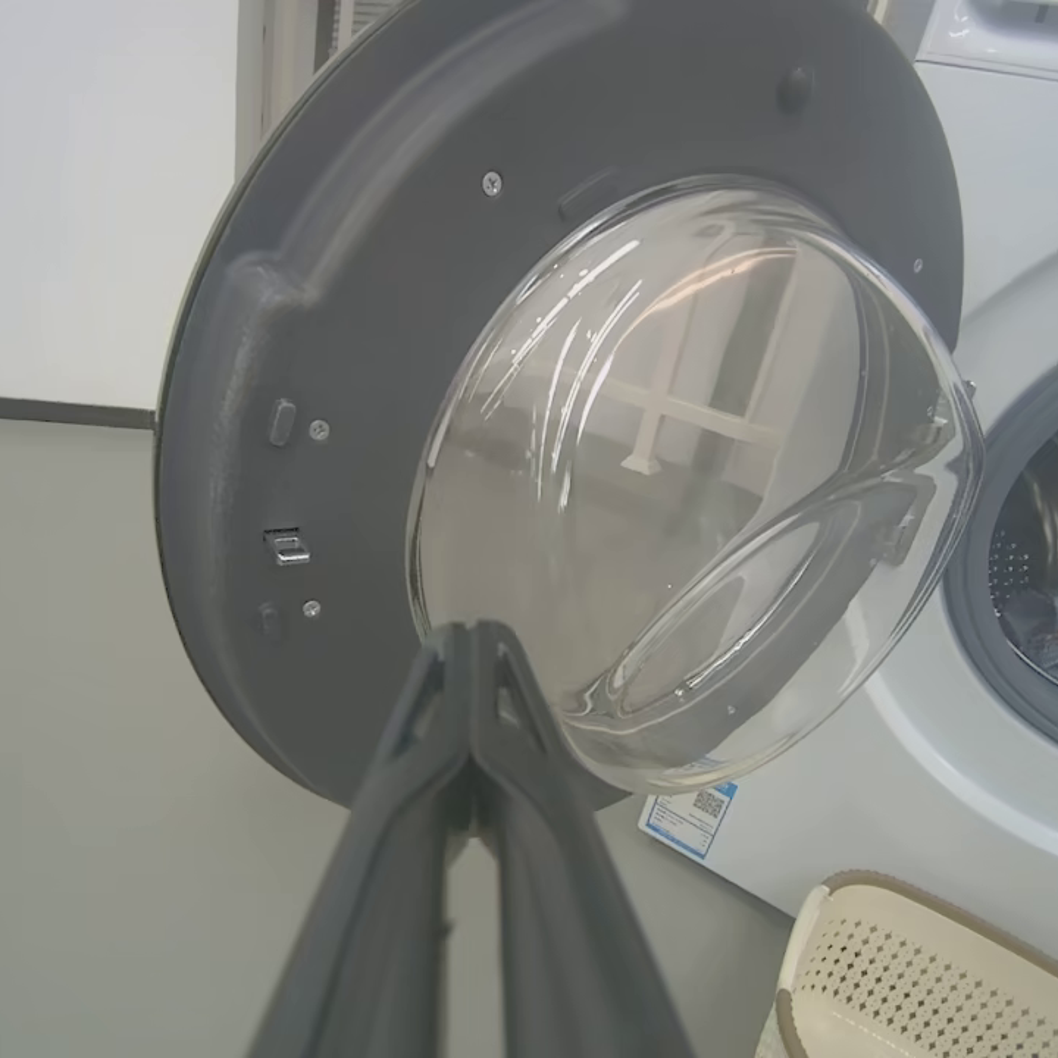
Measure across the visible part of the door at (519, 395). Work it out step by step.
Physical size ~ 33.8 cm
Opposite edges: (160, 407), (958, 381)
Apparent size = sqrt((958 - 160)**2 + (407 - 381)**2) = 798 px
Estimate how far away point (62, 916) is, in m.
0.539
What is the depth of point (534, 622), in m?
0.279
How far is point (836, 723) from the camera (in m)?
0.568
